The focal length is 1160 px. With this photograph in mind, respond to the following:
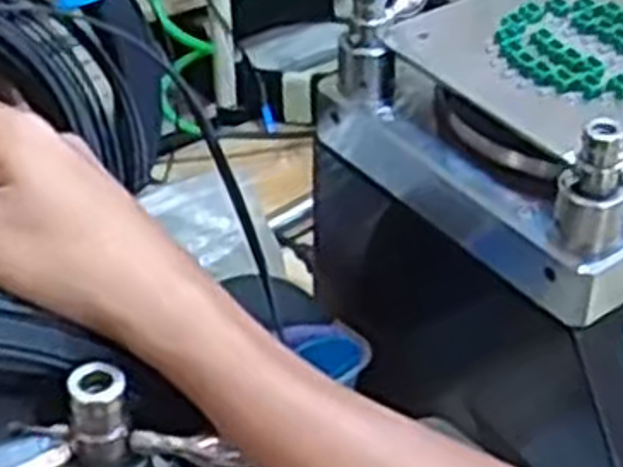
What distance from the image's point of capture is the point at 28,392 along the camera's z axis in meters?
0.444

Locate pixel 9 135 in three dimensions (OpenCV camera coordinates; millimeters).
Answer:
(-112, -37, 451)

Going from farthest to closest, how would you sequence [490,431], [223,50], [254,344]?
[223,50]
[490,431]
[254,344]

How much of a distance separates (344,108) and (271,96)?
0.388m

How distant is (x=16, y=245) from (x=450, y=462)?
0.561ft

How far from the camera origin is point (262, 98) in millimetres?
1066

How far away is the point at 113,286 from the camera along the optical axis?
1.353 ft

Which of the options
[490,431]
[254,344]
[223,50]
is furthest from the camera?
[223,50]

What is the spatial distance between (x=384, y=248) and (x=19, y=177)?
333 mm

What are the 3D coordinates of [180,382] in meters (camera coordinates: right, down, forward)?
(-0.045, 0.051, 0.412)

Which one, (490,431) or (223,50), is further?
(223,50)

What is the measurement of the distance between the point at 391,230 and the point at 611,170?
20.7cm

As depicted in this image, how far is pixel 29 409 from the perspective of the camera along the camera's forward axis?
43.9 centimetres

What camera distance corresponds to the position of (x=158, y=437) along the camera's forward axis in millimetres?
419

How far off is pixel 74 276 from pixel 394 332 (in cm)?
34.8

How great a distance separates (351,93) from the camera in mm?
676

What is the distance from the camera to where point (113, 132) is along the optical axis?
2.910 feet

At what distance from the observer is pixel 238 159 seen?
1.045 meters

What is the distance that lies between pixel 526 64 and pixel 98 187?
0.277 metres

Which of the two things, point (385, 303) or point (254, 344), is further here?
point (385, 303)

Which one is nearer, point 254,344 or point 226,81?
point 254,344

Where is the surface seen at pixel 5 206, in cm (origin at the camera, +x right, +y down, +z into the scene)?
(-10.9, -1.0, 43.4)

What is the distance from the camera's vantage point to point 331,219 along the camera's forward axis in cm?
75.0
